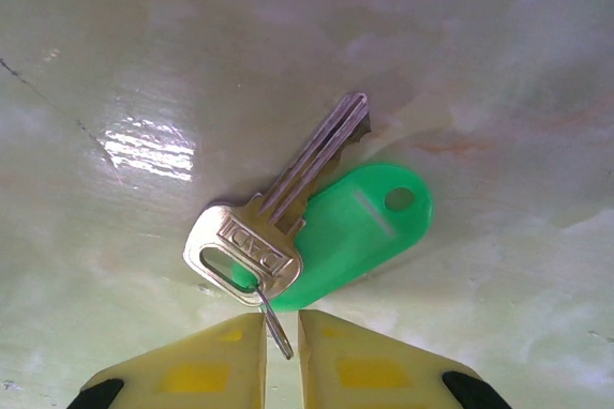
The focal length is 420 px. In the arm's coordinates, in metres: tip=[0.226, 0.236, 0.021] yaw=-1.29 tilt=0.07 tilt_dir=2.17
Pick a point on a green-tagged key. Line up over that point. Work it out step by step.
Green-tagged key: pixel (374, 212)
Going straight down, the gripper lands at: (283, 304)
Offset right in the picture ≈ 0.019 m
Offset up in the picture ≈ 0.027 m
Picture right, in the arm's axes = (cos(yaw), sin(yaw)) = (cos(-1.29), sin(-1.29)) = (0.277, -0.961)
Picture up, in the arm's axes = (-sin(yaw), cos(yaw)) = (0.961, 0.277)
Move = offset right × picture right + offset up × picture up = 0.019 × (0.277, -0.961) + 0.027 × (0.961, 0.277) = (0.031, -0.011) m
Goal = tip + move = (0.226, 0.236) + (0.031, -0.011) = (0.257, 0.225) m
Length of the move = √(0.031² + (-0.011)²) = 0.033 m
Lined up before moving (within 0.02 m)? 0.033 ≥ 0.02, so no
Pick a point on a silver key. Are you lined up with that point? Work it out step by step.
Silver key: pixel (255, 233)
Going straight down, the gripper lands at: (283, 304)
Offset right in the picture ≈ -0.006 m
Offset up in the picture ≈ 0.023 m
Picture right, in the arm's axes = (cos(yaw), sin(yaw)) = (cos(-1.29), sin(-1.29)) = (0.277, -0.961)
Picture up, in the arm's axes = (-sin(yaw), cos(yaw)) = (0.961, 0.277)
Move = offset right × picture right + offset up × picture up = -0.006 × (0.277, -0.961) + 0.023 × (0.961, 0.277) = (0.020, 0.012) m
Goal = tip + move = (0.226, 0.236) + (0.020, 0.012) = (0.246, 0.248) m
Length of the move = √(0.020² + 0.012²) = 0.023 m
Lined up (within 0.02 m)? 0.023 ≥ 0.02, so no
